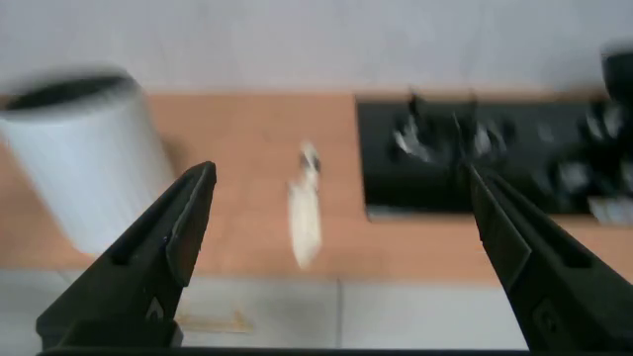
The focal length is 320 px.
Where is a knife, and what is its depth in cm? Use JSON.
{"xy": [304, 214], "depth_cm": 48.3}
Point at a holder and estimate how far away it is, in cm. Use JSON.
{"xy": [85, 157], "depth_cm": 34.6}
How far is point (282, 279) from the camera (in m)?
0.41
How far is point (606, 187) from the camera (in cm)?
52.6
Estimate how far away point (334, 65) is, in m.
0.84
